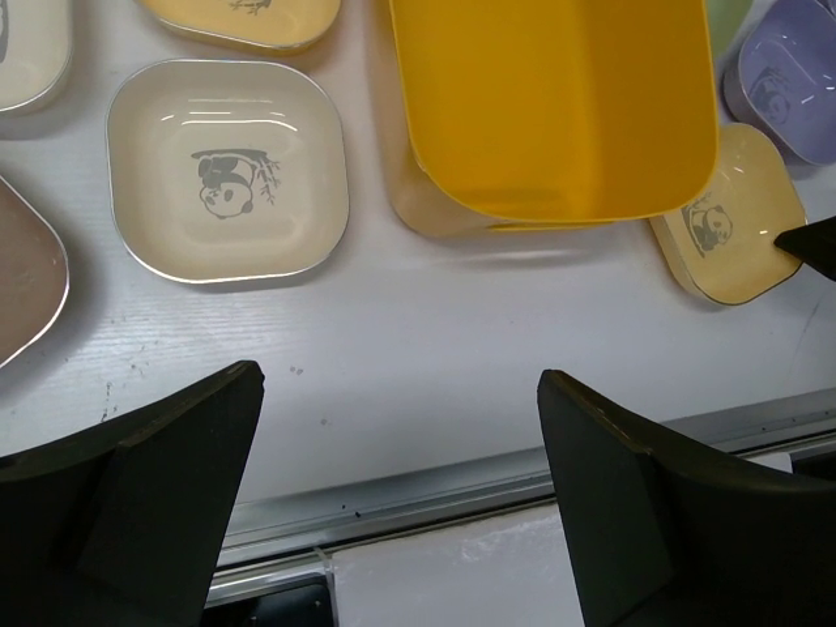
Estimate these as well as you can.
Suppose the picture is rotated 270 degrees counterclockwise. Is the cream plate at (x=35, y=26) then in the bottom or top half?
top
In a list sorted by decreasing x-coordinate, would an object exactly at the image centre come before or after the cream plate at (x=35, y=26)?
before
